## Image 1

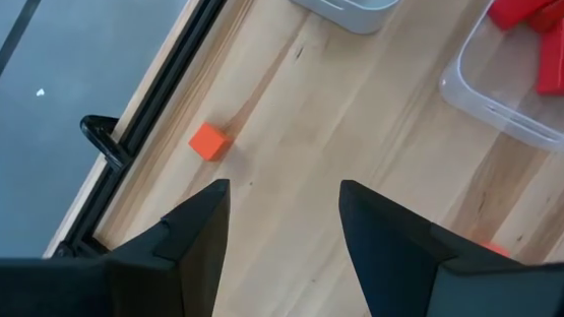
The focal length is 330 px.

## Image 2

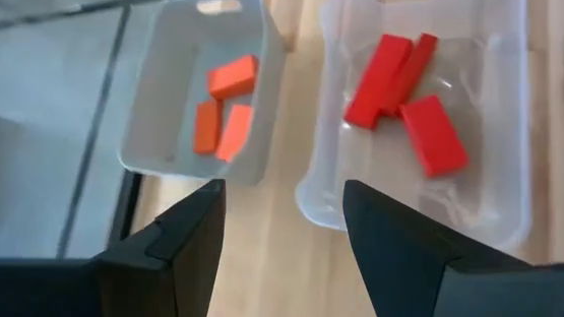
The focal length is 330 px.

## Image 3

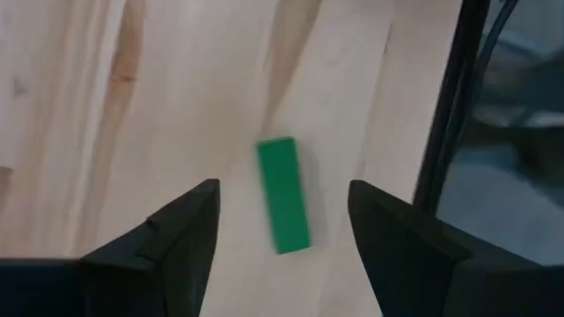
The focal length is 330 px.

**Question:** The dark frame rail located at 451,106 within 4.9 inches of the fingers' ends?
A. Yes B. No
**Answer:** B. No

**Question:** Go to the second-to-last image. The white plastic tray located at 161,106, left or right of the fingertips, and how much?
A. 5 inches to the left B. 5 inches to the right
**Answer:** A. 5 inches to the left

